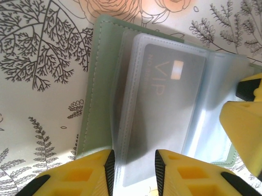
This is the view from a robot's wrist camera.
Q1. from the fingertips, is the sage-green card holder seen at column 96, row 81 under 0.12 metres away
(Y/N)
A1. Y

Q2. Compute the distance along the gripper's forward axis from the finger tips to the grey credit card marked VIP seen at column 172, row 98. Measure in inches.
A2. 1.0 inches more.

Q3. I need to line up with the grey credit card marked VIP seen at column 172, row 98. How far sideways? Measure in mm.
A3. Looks like 24 millimetres to the right.

